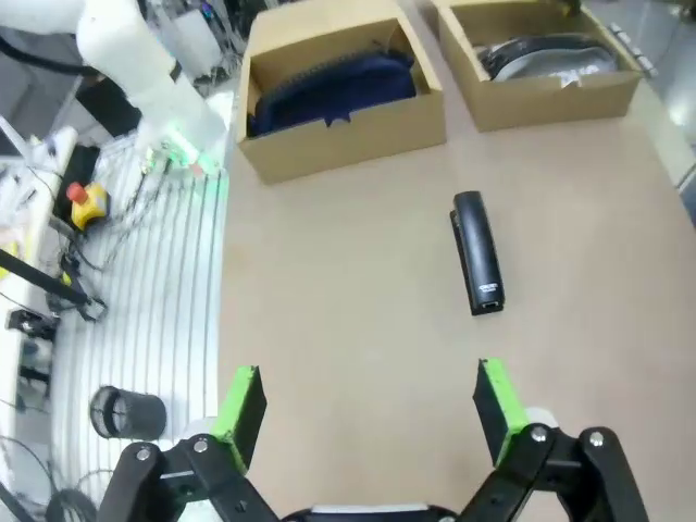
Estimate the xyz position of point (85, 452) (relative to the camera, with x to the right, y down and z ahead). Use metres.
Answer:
(-0.470, 0.329, 0.531)

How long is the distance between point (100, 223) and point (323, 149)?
1.945ft

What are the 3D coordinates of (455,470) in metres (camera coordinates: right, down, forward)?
(0.097, 0.184, 0.315)

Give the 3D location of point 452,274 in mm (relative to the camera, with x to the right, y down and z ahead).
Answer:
(106, 6, 391)

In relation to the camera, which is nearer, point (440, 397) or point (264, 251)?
point (440, 397)

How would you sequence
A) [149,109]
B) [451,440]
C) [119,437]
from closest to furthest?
[451,440], [119,437], [149,109]

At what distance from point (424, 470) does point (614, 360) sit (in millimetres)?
215

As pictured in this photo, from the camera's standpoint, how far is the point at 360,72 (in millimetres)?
433

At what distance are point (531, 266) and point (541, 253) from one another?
20 millimetres

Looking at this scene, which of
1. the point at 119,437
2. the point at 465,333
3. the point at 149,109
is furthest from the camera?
the point at 149,109

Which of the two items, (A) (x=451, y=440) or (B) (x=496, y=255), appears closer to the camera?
(A) (x=451, y=440)

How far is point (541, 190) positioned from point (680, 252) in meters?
0.190

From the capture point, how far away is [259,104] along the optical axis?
0.452m

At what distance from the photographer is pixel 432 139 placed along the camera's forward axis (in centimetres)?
44.9

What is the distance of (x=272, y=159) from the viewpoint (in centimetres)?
44.8

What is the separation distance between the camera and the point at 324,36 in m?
0.486

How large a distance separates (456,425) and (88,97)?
91.50 inches

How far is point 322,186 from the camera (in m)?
0.471

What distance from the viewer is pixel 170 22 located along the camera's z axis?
5.959 ft

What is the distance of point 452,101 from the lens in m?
0.485

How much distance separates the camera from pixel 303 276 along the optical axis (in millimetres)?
426

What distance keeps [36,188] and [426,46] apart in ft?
2.913

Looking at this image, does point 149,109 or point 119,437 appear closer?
point 119,437
